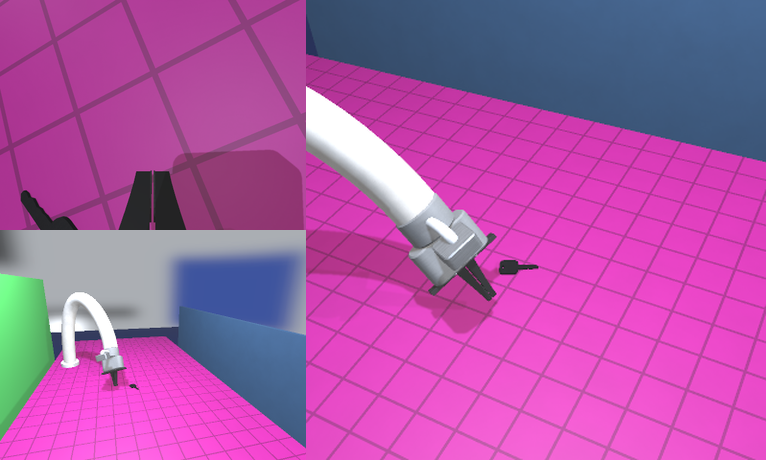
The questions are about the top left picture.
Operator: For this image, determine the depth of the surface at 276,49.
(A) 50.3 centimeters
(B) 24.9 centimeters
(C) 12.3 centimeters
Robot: (C) 12.3 centimeters
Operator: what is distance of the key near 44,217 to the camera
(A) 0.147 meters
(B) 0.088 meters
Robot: (A) 0.147 meters
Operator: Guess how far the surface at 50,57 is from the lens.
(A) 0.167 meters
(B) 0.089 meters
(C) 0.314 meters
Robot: (A) 0.167 meters
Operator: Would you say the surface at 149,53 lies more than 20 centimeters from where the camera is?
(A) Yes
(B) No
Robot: (B) No
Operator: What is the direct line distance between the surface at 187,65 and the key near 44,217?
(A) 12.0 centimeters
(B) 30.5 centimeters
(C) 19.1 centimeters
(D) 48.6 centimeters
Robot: (A) 12.0 centimeters
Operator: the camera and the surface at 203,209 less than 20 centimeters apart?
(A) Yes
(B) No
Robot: (A) Yes
